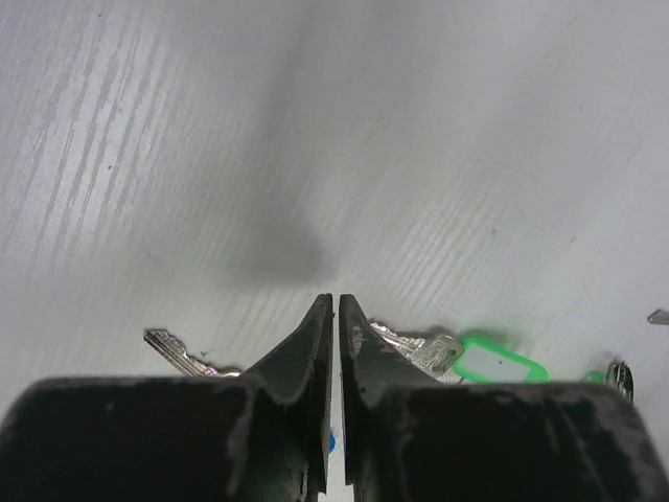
Input: Should the end effector go left or right so it's aligned with the silver key seen at 168,345?
Output: Left.
